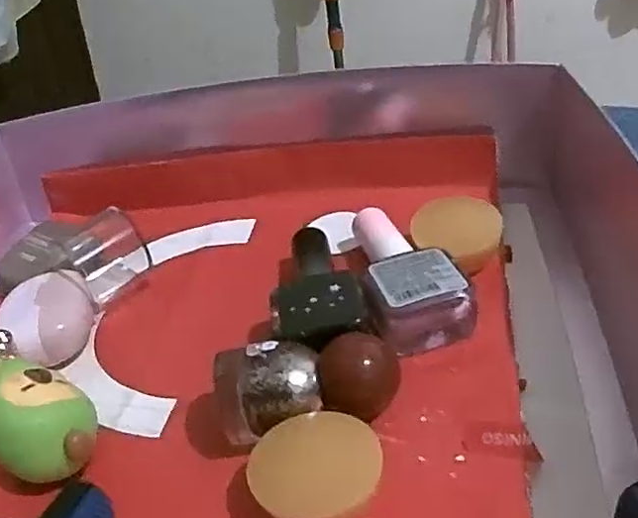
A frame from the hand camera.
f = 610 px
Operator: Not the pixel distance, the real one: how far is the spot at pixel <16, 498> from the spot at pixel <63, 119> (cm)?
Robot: Approximately 21 centimetres.
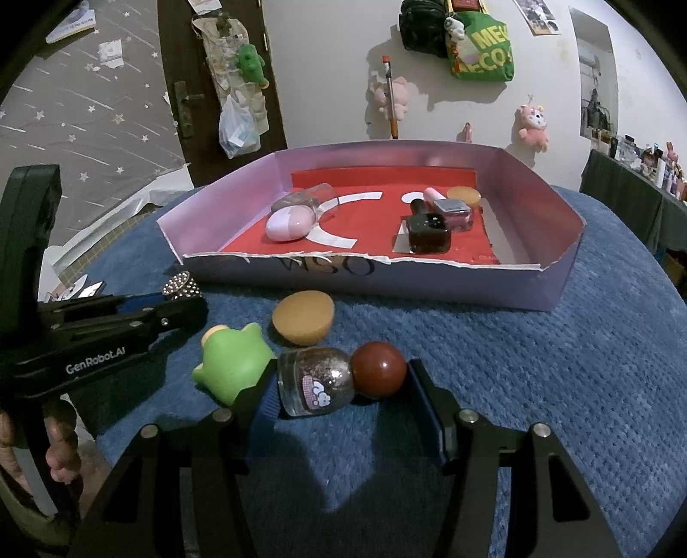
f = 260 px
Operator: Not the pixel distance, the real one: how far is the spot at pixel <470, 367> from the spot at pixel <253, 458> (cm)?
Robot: Approximately 11 centimetres.
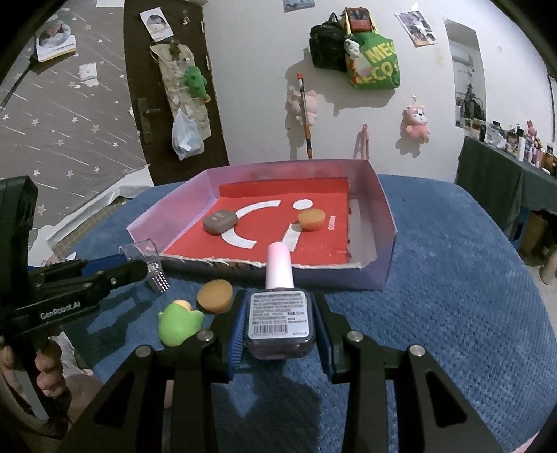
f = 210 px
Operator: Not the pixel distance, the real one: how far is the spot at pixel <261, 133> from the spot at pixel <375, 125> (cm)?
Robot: Approximately 81 centimetres.
